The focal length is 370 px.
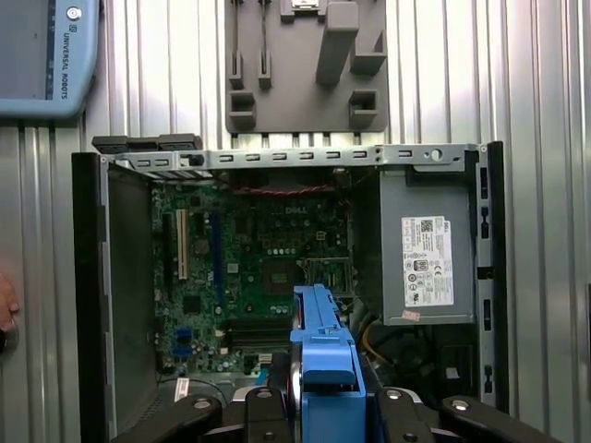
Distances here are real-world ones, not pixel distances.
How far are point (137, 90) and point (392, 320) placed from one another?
0.418 m

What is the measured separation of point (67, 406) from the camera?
0.476m

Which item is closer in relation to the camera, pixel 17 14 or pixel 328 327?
pixel 328 327

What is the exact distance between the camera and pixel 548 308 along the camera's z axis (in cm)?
47.4

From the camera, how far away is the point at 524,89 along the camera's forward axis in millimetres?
475

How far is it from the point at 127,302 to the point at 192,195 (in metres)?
0.152

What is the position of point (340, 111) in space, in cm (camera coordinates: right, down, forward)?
(5.7, -14.8, 46.7)

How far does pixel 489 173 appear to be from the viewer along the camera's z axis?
0.306 metres

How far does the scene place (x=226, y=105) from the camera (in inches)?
18.18

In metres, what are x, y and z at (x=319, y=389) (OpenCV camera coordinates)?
(0.008, 0.053, 0.118)

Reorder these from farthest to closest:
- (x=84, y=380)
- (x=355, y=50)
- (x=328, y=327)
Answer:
(x=355, y=50), (x=84, y=380), (x=328, y=327)

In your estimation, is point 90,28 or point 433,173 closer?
point 433,173

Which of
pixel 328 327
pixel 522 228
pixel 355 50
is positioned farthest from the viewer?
pixel 522 228

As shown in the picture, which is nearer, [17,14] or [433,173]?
[433,173]

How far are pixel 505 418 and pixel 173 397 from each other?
425 millimetres

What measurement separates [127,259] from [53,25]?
31.7 centimetres

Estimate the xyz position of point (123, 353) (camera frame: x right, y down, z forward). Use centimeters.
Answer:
(-16.2, 12.0, 34.1)

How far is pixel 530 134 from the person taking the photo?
47.5cm

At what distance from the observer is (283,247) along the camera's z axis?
45.4 centimetres

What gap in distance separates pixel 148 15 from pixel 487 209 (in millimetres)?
470

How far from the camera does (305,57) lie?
18.34 inches

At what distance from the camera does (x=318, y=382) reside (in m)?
0.118

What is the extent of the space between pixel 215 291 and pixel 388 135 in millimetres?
297
